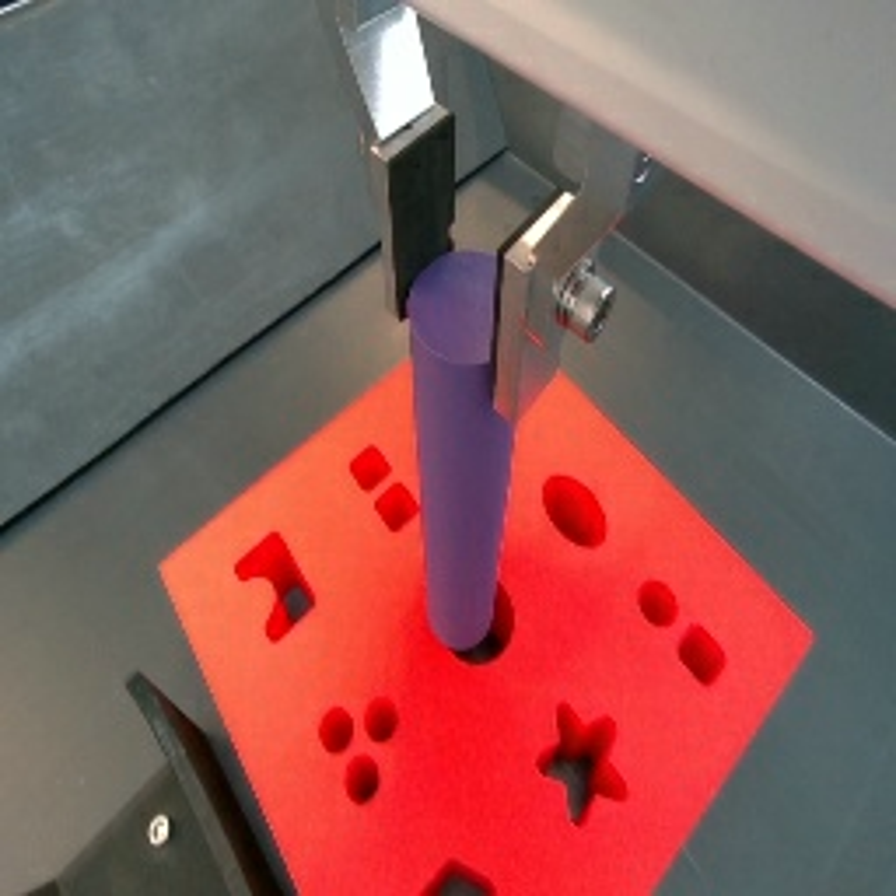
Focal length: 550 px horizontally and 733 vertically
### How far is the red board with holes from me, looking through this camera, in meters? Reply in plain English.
Maybe 0.252 m.

